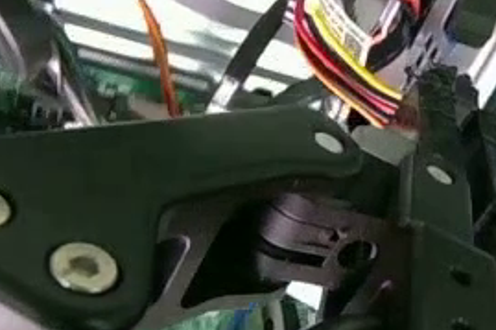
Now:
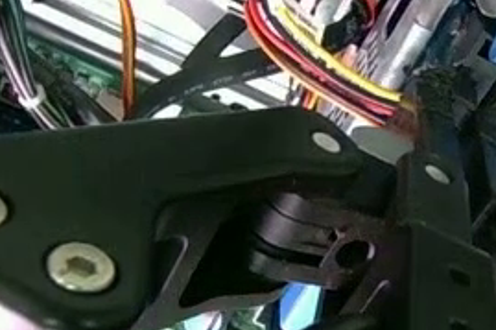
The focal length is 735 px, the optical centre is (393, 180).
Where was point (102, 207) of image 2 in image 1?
on the gripper
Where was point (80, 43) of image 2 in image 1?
[106, 56]
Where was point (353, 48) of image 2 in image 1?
[405, 51]
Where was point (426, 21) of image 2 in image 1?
out of view
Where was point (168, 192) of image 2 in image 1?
on the gripper
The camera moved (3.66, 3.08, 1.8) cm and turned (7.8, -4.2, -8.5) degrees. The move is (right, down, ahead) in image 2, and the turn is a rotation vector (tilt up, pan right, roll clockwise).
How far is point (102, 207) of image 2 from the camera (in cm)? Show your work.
In image 1: it moves with the camera, so can't triangulate
Estimated depth ≈ 7.7 cm
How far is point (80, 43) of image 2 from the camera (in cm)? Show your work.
In image 1: (106, 56)
Lens distortion: small
Without the rotation = (106, 56) rotated by (-7.8, 4.2, 8.5) degrees = (184, 123)
Disparity in x = 184 - 80 = 104 px
Pixels from centre = 184 - 393 = -209 px
Depth = (focal length × move right - pixels from centre × move ahead) / disparity = (735 × 3.66 - (-209) × 1.8) / 104 = (2690.1 - (-376.2)) / 104 = 3066.3 / 104 = 29.5 cm
